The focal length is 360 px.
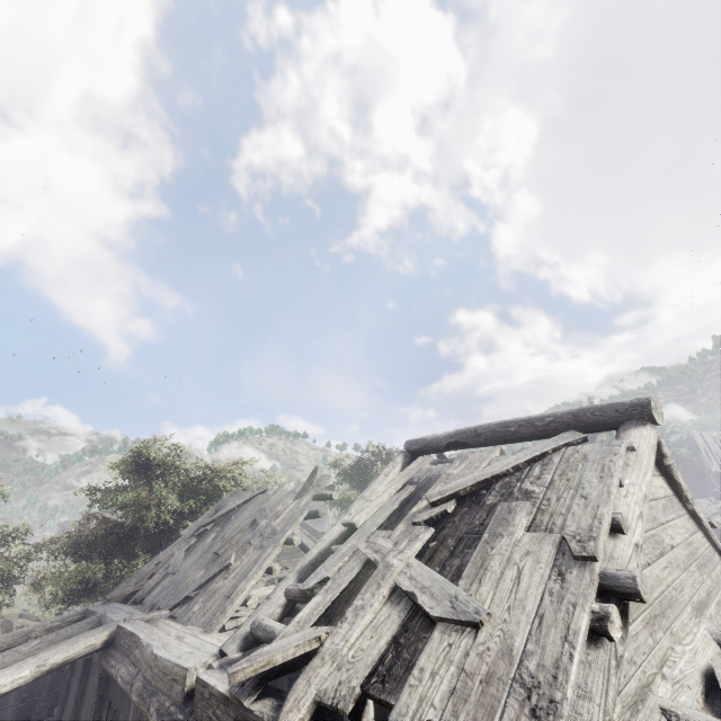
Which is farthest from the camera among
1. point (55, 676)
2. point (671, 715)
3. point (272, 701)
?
point (55, 676)

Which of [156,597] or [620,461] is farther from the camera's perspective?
[156,597]

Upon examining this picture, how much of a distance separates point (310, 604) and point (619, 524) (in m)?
3.58

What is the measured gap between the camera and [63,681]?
20.7 meters

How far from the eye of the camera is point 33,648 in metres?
8.32

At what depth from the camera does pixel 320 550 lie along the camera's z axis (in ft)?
21.0

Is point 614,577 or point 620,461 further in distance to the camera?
point 620,461

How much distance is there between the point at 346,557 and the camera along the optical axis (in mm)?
5129

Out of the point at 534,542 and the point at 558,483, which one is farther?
the point at 558,483

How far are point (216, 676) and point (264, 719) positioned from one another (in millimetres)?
1535

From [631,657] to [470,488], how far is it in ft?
7.82

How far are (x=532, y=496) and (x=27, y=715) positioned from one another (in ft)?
99.6

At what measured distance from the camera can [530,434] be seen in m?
6.40

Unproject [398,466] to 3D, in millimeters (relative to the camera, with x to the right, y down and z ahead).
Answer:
(867, 2446, 8281)

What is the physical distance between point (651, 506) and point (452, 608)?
10.7 feet

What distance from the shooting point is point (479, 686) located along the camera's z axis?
102 inches

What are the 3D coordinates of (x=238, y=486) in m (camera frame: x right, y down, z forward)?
(-6.88, 7.07, 20.30)

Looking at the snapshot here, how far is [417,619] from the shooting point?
3.47 metres

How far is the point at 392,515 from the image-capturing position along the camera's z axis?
5805mm

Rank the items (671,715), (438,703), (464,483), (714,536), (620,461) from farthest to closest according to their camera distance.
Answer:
(714,536) → (464,483) → (620,461) → (671,715) → (438,703)

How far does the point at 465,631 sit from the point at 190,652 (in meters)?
4.79

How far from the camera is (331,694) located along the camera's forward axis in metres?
3.08

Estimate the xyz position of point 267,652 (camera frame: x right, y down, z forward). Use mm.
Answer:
(-944, 2968, 3660)
